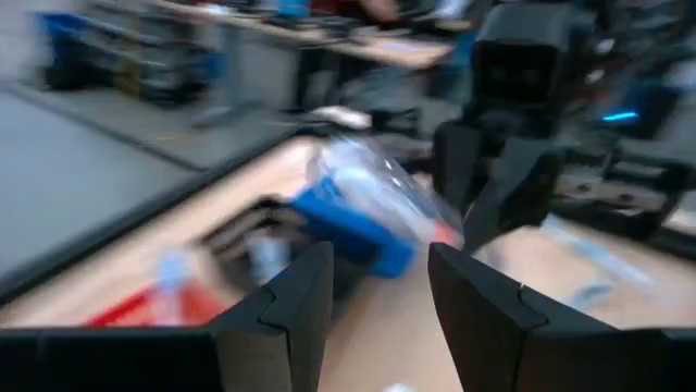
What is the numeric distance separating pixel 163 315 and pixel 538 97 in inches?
11.86

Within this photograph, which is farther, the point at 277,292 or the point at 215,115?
the point at 215,115

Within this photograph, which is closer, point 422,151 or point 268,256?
point 422,151

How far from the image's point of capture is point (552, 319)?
0.197 ft

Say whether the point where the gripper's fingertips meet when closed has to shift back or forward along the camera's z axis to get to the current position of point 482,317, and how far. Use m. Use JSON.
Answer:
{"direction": "back", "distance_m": 0.038}

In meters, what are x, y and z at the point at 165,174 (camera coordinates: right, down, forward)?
(-1.099, -0.146, 2.076)

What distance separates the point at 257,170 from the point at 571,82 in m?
0.444

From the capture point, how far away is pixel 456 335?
3.38 inches

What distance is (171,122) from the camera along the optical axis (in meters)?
2.668

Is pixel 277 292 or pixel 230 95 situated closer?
pixel 277 292

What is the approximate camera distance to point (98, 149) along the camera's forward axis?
2.212 meters

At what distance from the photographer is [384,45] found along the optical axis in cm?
208.8

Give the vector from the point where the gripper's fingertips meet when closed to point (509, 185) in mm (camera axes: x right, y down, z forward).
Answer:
(74, -26, 77)

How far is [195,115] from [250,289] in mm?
2846

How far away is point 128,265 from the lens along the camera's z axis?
1.183 feet

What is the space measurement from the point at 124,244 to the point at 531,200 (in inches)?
15.73

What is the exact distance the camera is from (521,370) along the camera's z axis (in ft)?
0.195

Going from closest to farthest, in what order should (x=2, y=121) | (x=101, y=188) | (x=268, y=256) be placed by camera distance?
(x=268, y=256) → (x=101, y=188) → (x=2, y=121)

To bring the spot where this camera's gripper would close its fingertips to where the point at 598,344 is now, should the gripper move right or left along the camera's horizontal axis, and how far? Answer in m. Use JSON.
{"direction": "right", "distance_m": 0.020}

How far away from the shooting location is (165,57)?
267.6cm

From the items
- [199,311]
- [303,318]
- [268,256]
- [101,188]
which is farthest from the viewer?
[101,188]

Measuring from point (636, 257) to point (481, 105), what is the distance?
1.464 ft

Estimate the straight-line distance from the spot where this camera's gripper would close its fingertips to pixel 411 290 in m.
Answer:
0.296

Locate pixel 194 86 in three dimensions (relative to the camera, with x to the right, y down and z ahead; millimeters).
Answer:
(-1339, -961, 2986)

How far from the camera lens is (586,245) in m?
0.503

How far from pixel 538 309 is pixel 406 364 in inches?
11.06

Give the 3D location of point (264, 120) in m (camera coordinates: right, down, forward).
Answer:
(-0.719, -0.657, 2.929)
